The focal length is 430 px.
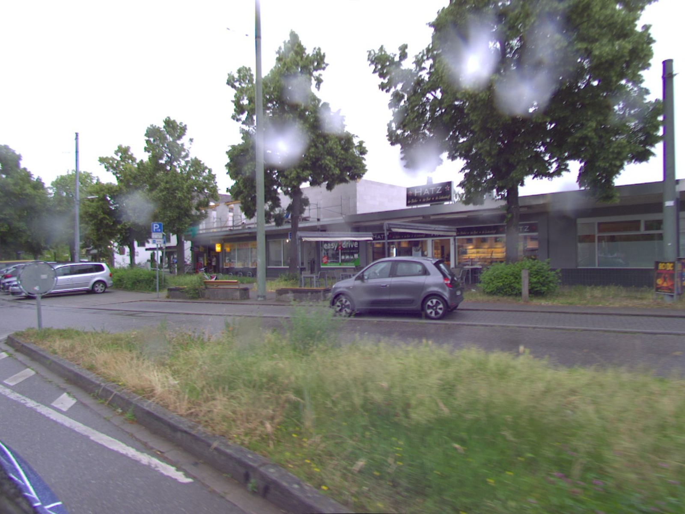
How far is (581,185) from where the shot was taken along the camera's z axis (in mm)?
15284

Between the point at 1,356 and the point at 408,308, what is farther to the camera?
the point at 408,308

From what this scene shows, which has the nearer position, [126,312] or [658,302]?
[658,302]

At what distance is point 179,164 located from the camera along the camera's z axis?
32076mm

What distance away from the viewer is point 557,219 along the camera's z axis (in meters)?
18.7

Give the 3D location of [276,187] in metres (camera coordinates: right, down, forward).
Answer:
(-3.61, -3.67, 23.47)

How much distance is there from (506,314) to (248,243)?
2760 cm

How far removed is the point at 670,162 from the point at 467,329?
25.6 feet

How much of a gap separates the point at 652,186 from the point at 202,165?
88.4 ft

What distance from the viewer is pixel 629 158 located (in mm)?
11724

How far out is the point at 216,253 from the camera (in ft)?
125

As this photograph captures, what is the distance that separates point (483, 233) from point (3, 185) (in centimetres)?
4270

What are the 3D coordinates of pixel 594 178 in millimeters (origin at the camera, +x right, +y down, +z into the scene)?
(7972, -2401, 13254)

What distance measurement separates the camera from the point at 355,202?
87.5ft

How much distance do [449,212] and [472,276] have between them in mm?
3393

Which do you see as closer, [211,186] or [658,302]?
[658,302]

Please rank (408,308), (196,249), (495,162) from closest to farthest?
(408,308) → (495,162) → (196,249)

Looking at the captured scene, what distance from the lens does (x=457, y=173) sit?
1684cm

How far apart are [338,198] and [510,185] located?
15.0 meters

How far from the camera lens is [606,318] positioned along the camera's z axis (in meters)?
9.67

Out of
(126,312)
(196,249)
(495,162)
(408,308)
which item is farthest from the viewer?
(196,249)

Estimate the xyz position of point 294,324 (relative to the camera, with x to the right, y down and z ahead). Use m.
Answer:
(-1.20, 1.64, 10.76)

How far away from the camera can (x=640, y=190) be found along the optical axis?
50.4 ft
